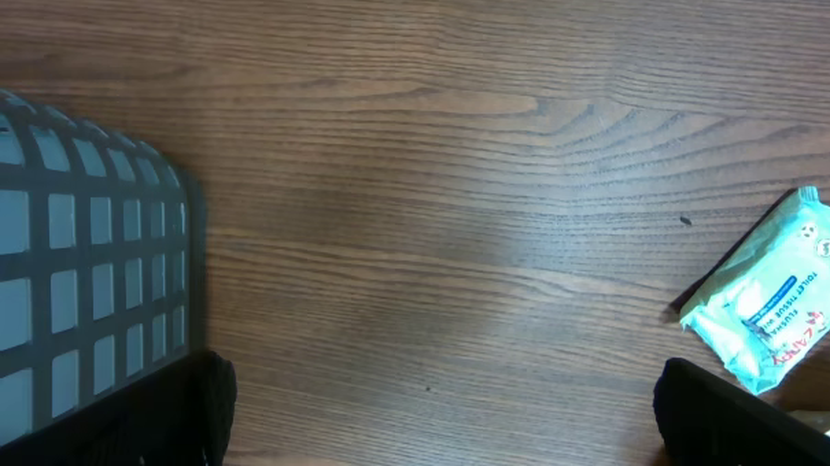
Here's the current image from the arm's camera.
Input: Would the hand remain short of the grey grid basket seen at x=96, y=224 following a 8 inches forward move along its axis? Return JSON.
Output: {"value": false}
Input: 8 inches forward along the gripper axis — would that still leave it short of the crinkly green-and-blue plastic packet? Return JSON.
Output: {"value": false}
Input: left or right to line up w/ the crinkly green-and-blue plastic packet? Return JSON.
Output: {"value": "right"}
Input: Sideways adjustment for the grey grid basket in inches? Return JSON. Positive means right.
Output: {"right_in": -6.3}
